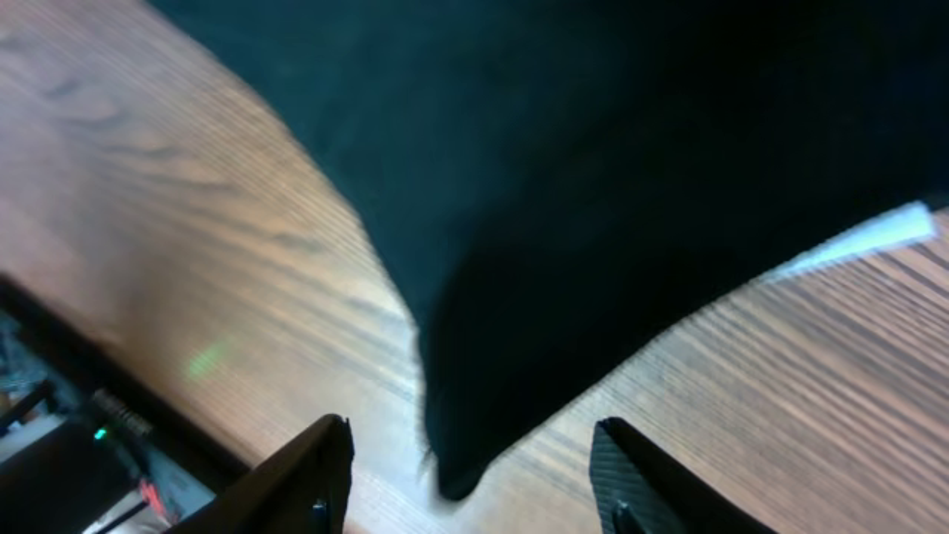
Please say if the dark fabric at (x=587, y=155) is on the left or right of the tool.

With respect to the fingers, the dark fabric at (x=587, y=155) is located on the right.

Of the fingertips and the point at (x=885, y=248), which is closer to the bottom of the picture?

The fingertips are nearer the bottom of the picture than the point at (x=885, y=248).

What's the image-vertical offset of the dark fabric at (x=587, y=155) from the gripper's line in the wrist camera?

On the wrist cam picture, the dark fabric at (x=587, y=155) is away from where the fingers aim, vertically, by 4.2 centimeters up.

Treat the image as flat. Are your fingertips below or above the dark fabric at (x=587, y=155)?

The fingertips appear below the dark fabric at (x=587, y=155) in the image.

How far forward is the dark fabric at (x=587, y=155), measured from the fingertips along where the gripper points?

Depth-wise, along the approach, the dark fabric at (x=587, y=155) lies in front of the fingers by 6.9 centimeters.

